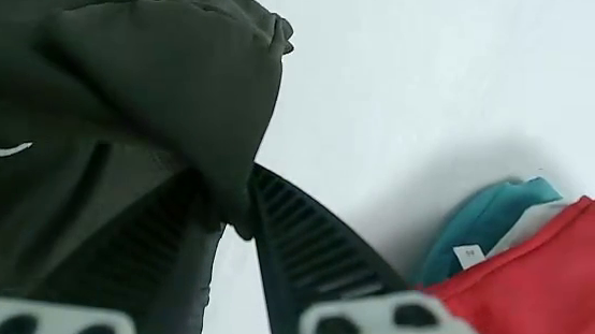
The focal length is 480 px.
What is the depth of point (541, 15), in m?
0.292
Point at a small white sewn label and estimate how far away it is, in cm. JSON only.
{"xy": [469, 256], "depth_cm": 26.3}
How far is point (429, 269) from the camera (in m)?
0.273
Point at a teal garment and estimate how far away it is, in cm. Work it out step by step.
Location: (491, 213)
Opposite edges: (418, 269), (542, 178)
Size in pixels = √((542 - 418)² + (269 - 178)²) = 154 px
Physical size ≈ 8.8 cm
Depth = focal length × physical size / size in pixels = 480 × 8.8 / 154 = 27.4 cm
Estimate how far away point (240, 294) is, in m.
0.274
